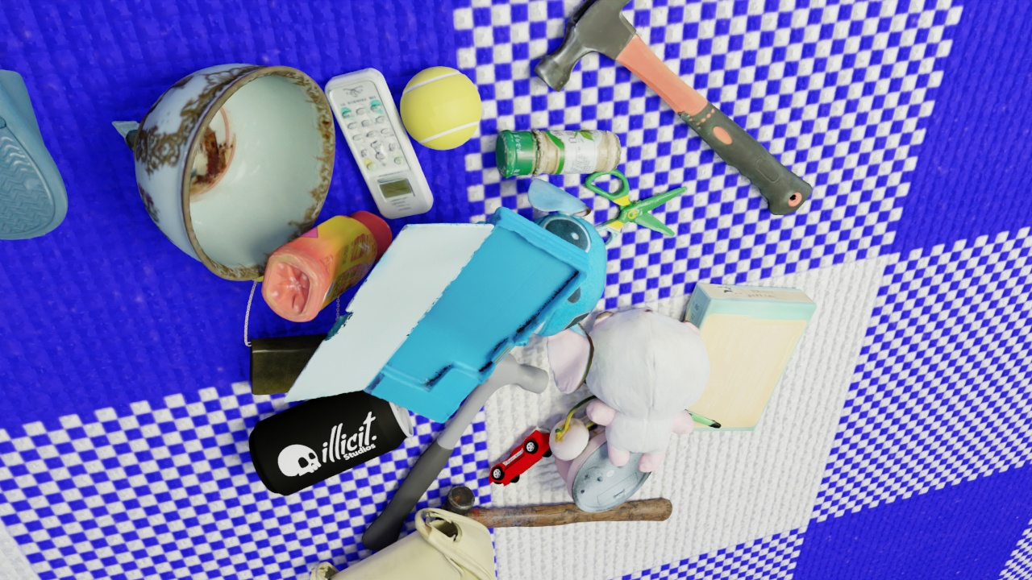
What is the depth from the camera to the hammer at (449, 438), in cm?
83.7
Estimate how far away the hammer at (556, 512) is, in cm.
95.7
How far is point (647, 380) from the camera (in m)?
0.74
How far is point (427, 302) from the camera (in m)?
0.60
